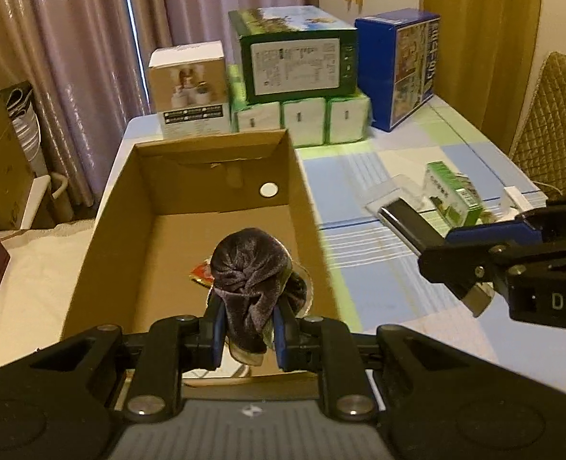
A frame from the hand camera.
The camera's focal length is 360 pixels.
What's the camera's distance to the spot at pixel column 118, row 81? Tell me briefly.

Roughly 1433 mm.

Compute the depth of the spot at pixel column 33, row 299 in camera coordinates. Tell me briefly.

That's 730 mm.

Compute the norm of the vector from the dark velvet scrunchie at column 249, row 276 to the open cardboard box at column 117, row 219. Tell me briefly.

Close to 294 mm.

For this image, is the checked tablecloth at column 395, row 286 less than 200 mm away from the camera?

no

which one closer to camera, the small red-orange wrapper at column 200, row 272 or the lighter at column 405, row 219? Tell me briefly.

The lighter.

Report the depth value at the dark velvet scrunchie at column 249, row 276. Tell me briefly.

Its depth is about 145 mm.

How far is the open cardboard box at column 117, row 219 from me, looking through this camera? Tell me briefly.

About 379 mm.

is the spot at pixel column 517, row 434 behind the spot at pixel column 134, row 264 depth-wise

no

